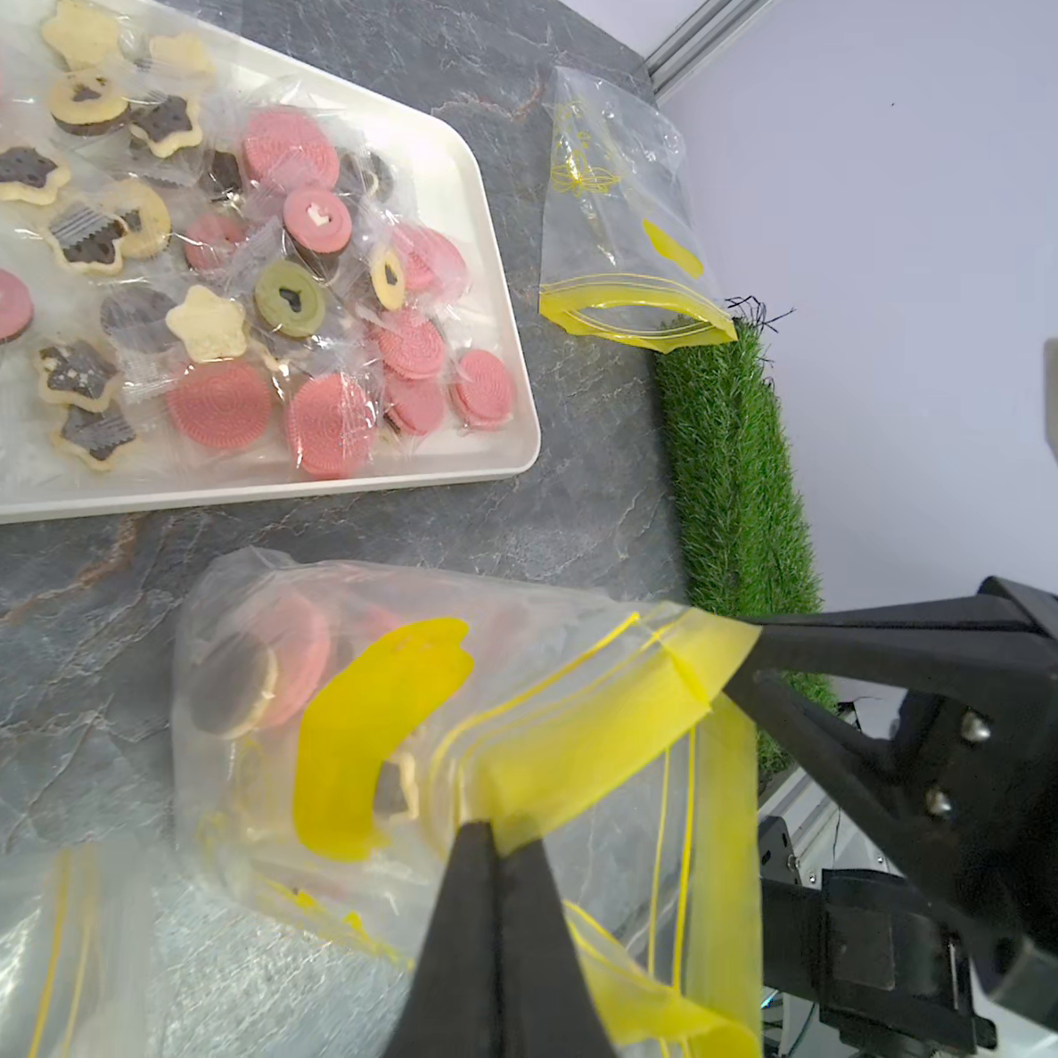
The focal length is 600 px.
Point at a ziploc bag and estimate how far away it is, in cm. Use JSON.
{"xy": [627, 283], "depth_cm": 44.0}
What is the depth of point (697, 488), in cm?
49.0
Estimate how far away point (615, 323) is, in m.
0.470
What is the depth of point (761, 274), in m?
0.674
